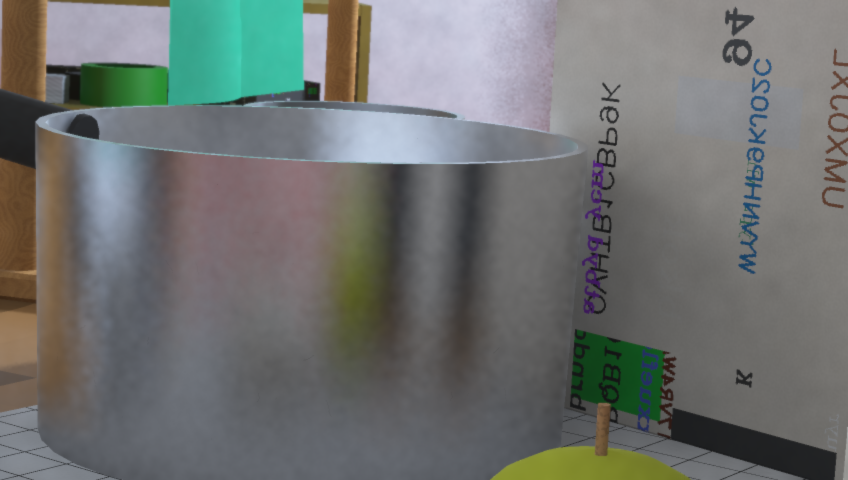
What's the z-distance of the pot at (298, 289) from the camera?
The pot at (298, 289) sits about 50.6 centimeters away.
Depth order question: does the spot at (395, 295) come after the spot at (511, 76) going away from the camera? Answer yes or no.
no
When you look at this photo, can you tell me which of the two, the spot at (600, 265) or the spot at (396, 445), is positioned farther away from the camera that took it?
I think the spot at (600, 265).
